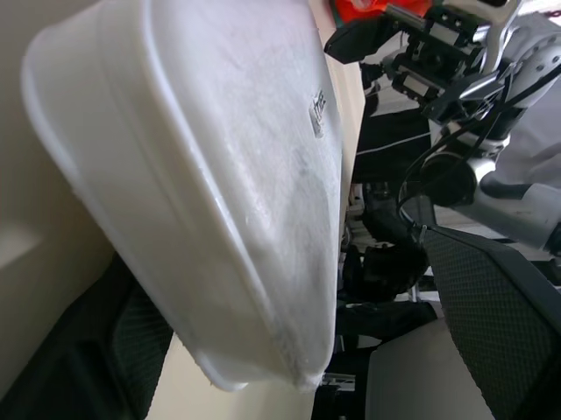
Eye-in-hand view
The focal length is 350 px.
I'd like to know how much farther point 543,51 is than point 289,201 from where the camera is. [millimetres] Reply in plain English.
Answer:
Around 209 millimetres deeper.
Give me the depth of point 168,101. [millimetres] Reply in plain English.
Answer:
It's 53 millimetres away.
Which sits in front relative to the camera, point 520,94 or point 514,260? Reply in plain English.
Answer:
The nearer one is point 514,260.
How far back from the lens is point 24,261 (millimetres)? Reply in plain English.
Answer:
64 millimetres, roughly.
